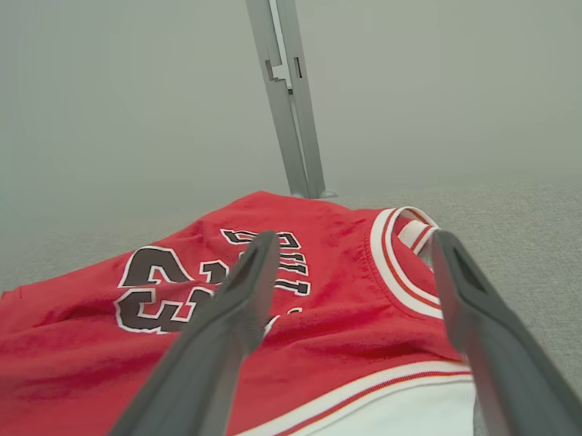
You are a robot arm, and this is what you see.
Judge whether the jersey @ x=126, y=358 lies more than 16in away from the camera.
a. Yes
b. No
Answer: b
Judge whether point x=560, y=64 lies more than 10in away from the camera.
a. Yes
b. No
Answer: a
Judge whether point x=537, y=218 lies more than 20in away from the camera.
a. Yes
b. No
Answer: b
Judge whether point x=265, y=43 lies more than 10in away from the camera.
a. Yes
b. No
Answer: a
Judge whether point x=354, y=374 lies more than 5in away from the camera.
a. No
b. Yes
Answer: b
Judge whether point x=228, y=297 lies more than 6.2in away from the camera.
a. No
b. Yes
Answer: a
